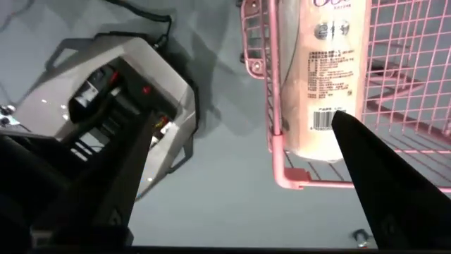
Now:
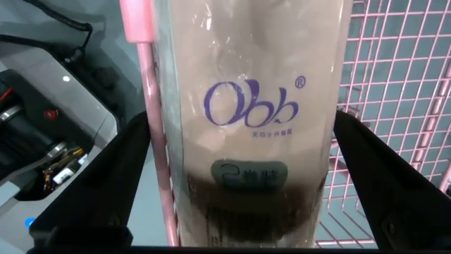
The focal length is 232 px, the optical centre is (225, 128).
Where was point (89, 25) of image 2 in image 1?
[169, 17]
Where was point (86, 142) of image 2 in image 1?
[170, 112]
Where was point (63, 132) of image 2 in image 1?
[152, 104]
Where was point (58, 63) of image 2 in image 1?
[151, 48]
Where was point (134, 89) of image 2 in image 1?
[201, 68]
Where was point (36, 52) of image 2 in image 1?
[136, 41]
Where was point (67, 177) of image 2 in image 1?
[154, 144]
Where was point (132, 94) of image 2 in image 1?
[199, 73]
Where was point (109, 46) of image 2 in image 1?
[180, 34]
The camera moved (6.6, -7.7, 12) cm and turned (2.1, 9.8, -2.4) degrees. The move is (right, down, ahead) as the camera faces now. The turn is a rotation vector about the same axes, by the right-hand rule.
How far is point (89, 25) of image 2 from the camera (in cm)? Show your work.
Match in image 1: (169, 17)
Lens distortion: small
With the camera's turn undone = (169, 17) rotated by (-2.1, -9.8, 2.4) degrees = (131, 18)
Disparity in x = 131 − 89 = 42 px
Pixels from centre = 131 − 225 = -94 px
Depth = (focal length × move right − pixels from centre × move ahead) / disparity = (232 × 6.6 − (-94) × 12) / 42 = (1531.2 − (-1128)) / 42 = 2659.2 / 42 = 63.3 cm
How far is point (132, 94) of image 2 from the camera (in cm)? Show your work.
Match in image 1: (199, 73)
Lens distortion: small
With the camera's turn undone = (199, 73) rotated by (-2.1, -9.8, 2.4) degrees = (160, 78)
Disparity in x = 160 − 132 = 28 px
Pixels from centre = 160 − 225 = -65 px
Depth = (focal length × move right − pixels from centre × move ahead) / disparity = (232 × 6.6 − (-65) × 12) / 28 = (1531.2 − (-780)) / 28 = 2311.2 / 28 = 82.5 cm
